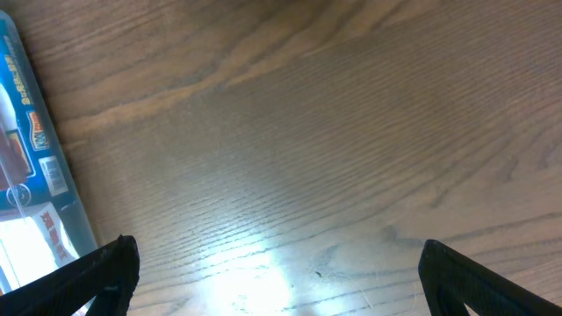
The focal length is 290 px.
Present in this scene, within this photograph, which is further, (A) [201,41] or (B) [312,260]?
(B) [312,260]

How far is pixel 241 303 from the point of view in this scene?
0.293m

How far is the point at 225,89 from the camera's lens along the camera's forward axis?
26.2cm

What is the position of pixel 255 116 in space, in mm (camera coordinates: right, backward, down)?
(-21, -266, -38)

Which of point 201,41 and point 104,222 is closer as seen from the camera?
point 201,41

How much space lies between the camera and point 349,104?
265 millimetres

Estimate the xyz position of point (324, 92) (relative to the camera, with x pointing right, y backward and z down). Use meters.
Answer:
(0.043, -0.263, -0.059)

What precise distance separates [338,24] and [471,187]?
20.3 cm

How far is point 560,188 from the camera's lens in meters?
0.280

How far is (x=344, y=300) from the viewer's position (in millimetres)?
294

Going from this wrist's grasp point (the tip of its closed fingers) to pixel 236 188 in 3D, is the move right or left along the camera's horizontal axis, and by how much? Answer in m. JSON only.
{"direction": "left", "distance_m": 0.040}

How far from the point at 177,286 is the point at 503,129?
1.170ft

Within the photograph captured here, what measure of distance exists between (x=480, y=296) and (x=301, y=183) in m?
0.211

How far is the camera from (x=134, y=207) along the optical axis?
27.7cm

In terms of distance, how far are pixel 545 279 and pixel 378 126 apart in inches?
9.55

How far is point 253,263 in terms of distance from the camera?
28.7 centimetres

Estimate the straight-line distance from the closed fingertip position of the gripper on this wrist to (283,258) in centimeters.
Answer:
20.3

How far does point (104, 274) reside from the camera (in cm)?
7.9

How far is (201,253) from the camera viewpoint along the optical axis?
285 millimetres

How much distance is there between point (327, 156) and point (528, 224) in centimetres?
21.7

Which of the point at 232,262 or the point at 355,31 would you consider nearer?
the point at 355,31

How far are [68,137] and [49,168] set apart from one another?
0.117ft

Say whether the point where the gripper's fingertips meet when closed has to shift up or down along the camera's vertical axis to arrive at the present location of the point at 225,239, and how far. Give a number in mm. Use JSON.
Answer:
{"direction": "down", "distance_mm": 47}

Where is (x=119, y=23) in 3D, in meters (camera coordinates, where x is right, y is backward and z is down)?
(-0.142, -0.253, -0.120)

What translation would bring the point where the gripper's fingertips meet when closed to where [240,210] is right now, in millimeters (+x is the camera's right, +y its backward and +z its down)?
(-37, -184, 17)
